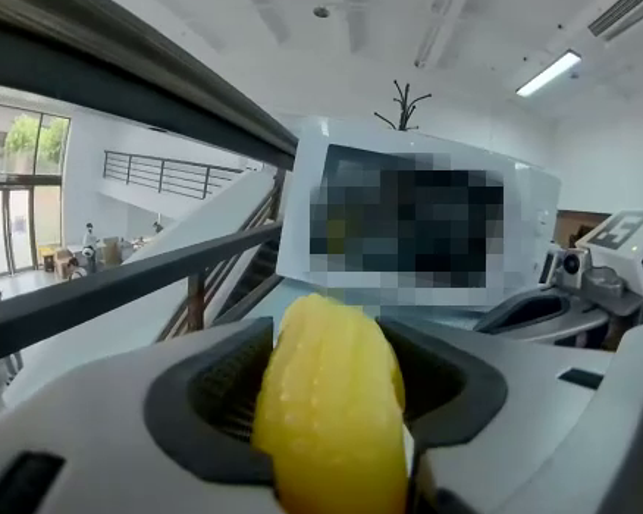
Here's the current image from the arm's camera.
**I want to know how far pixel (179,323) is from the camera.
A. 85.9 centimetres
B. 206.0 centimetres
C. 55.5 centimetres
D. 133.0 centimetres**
B

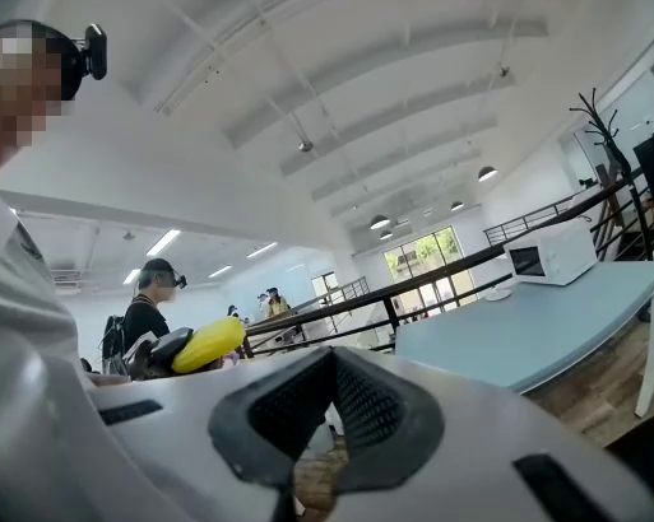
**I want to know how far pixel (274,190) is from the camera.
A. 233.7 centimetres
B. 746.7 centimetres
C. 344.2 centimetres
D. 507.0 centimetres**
C

